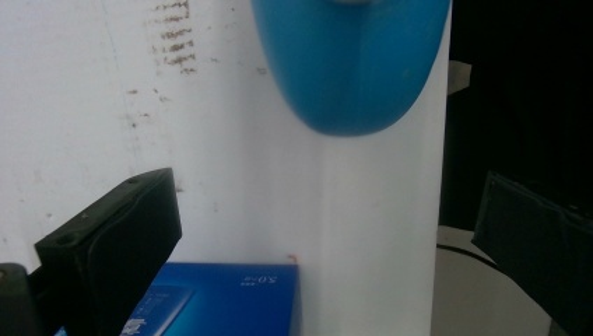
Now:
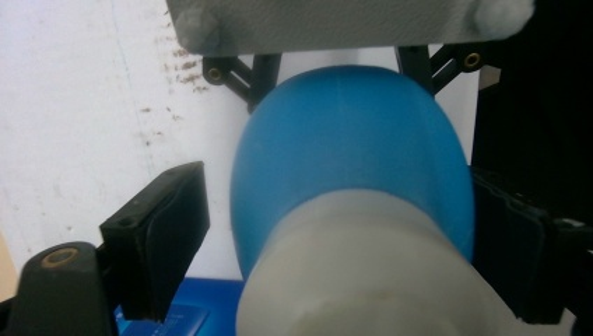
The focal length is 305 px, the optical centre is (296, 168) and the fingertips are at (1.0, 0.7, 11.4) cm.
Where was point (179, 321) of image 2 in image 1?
[165, 299]
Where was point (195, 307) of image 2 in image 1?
[179, 287]
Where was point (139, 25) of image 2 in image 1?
[127, 8]
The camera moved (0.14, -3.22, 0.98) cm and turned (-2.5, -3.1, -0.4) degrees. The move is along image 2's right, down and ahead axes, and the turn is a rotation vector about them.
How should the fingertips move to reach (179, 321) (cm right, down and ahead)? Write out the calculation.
In image 1: (165, 299)
Lens distortion: small
Corrected for the turn = (165, 299) rotated by (2.5, 3.1, 0.4) degrees = (185, 280)
Disparity in y = 280 - 321 = -41 px
Pixels from centre = 280 - 168 = 112 px
Depth = (focal length · move down - pixels from centre · move ahead) / disparity = (305 · (-3.22) - 112 · 0.98) / (-41) = (-982.1 - 109.76) / (-41) = -1091.86 / (-41) = 26.6 cm
Right of the camera ≈ -10.3 cm
Down from the camera ≈ 13.5 cm
From the fingertips = (right, down, depth) - fingertips = (-10.3, 13.5, 26.6) - (1.0, 0.7, 11.4) = (-11.3, 12.8, 15.2) cm
Is that point where the fingertips would close? no
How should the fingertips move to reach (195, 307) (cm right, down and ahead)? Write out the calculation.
In image 1: (179, 287)
Lens distortion: small
Corrected for the turn = (179, 287) rotated by (2.5, 3.1, 0.4) degrees = (198, 269)
Disparity in y = 269 - 307 = -38 px
Pixels from centre = 269 - 168 = 101 px
Depth = (focal length · move down - pixels from centre · move ahead) / disparity = (305 · (-3.22) - 101 · 0.98) / (-38) = (-982.1 - 98.98) / (-38) = -1081.08 / (-38) = 28.4 cm
Right of the camera ≈ -9.6 cm
Down from the camera ≈ 13.1 cm
From the fingertips = (right, down, depth) - fingertips = (-9.6, 13.1, 28.4) - (1.0, 0.7, 11.4) = (-10.6, 12.4, 17.0) cm
Is that point where the fingertips would close? no
